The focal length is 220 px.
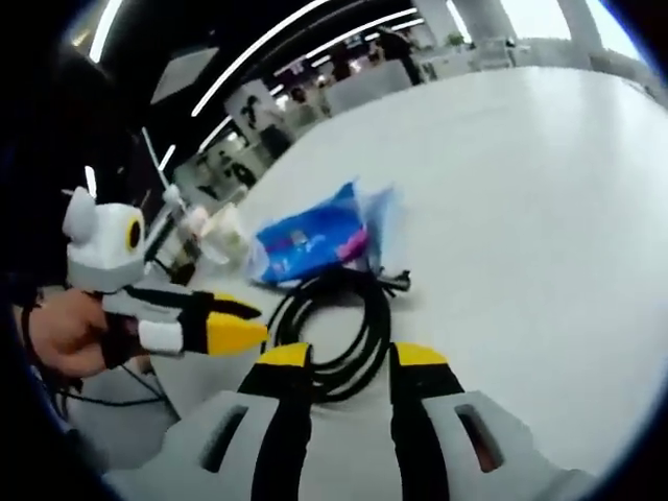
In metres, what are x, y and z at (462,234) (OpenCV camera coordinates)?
(0.100, -0.009, 0.170)

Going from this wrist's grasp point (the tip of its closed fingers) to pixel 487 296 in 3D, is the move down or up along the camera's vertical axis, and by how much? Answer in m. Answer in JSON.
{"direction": "up", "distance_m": 0.020}

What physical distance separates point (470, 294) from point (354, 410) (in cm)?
11.0

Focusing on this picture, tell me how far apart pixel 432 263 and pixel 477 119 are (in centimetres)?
32.0

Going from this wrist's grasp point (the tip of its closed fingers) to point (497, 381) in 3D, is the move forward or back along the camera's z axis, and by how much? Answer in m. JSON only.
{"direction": "back", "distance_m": 0.042}

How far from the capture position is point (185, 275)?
1.431ft

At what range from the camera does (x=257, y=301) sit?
24.6 cm

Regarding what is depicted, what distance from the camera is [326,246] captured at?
221 mm

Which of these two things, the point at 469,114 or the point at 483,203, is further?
the point at 469,114

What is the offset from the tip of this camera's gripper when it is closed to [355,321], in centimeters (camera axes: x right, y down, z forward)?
(-0.4, 0.5, 3.7)

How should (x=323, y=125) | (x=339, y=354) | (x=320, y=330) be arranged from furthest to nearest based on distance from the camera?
(x=323, y=125), (x=320, y=330), (x=339, y=354)

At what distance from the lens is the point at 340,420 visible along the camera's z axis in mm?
113

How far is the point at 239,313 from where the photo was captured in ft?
0.602

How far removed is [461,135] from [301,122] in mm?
2778

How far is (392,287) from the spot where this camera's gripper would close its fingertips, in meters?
0.039

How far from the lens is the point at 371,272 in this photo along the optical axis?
163 mm

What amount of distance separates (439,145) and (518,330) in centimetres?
28.3

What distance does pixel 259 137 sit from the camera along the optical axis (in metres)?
3.104

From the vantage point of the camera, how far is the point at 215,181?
3894mm

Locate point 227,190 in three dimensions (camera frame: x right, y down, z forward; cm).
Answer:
(-240.7, -109.7, 395.4)

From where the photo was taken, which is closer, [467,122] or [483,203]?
[483,203]

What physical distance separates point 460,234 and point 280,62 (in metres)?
4.258

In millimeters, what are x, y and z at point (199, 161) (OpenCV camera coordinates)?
(-3096, -1770, 3729)

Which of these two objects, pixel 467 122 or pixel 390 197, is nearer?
pixel 390 197

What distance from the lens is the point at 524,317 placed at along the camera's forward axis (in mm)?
100

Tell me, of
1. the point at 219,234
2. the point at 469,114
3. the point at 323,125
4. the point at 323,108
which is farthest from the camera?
the point at 323,108

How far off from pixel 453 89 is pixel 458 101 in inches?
6.99
